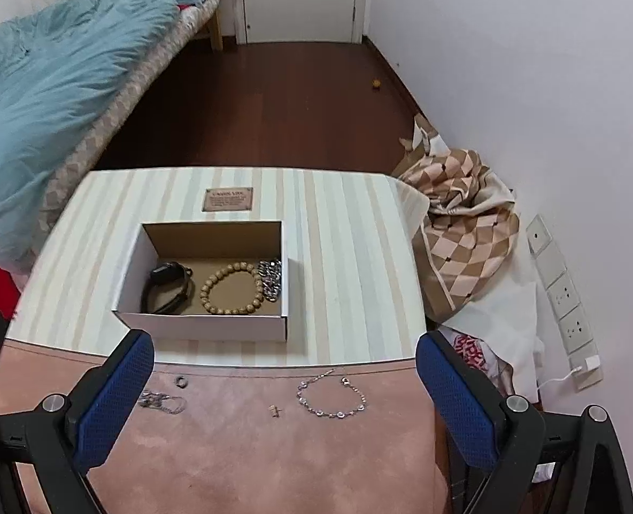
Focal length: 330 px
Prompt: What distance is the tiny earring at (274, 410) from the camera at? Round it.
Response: 31 centimetres.

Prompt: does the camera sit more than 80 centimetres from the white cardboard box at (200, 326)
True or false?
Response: False.

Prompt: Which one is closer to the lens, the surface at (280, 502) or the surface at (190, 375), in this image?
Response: The surface at (280, 502).

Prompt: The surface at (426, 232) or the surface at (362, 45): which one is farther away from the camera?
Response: The surface at (362, 45).

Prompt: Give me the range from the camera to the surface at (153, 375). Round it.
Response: 32 centimetres.

